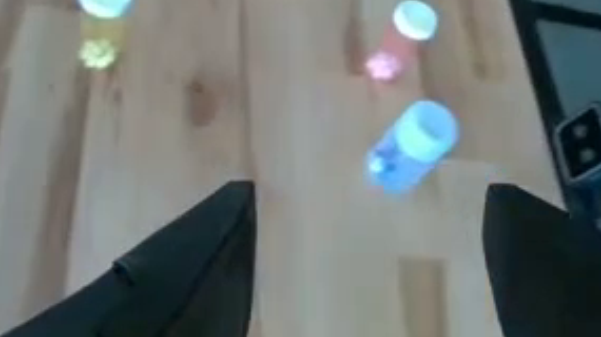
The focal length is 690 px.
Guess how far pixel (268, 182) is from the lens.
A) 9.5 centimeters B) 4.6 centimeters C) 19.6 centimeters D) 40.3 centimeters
D
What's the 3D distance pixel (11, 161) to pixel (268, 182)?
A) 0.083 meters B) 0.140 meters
B
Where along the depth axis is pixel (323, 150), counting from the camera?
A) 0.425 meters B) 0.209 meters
A
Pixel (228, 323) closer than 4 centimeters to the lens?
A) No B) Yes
A
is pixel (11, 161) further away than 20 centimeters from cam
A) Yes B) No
A
